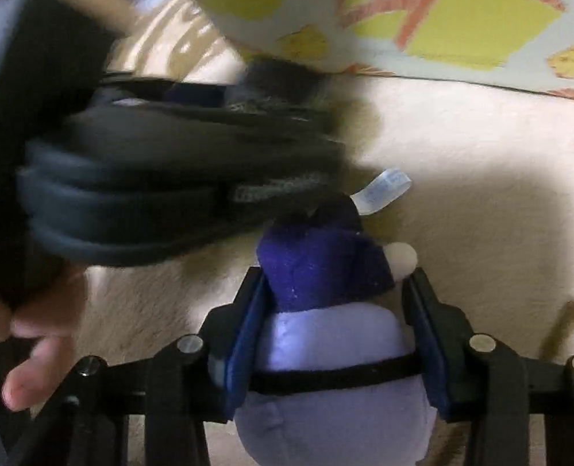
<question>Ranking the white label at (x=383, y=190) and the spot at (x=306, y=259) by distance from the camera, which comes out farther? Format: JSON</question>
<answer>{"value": "white label at (x=383, y=190)"}</answer>
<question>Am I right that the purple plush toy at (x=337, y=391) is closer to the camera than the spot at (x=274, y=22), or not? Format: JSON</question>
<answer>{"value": true}</answer>
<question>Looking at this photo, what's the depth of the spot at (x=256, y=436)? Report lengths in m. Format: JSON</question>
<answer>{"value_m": 0.08}</answer>
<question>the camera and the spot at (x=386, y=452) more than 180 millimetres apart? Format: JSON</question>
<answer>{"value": false}</answer>
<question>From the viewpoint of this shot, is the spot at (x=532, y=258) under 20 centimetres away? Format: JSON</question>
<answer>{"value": true}</answer>
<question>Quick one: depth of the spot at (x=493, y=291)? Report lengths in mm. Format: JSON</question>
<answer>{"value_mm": 105}</answer>
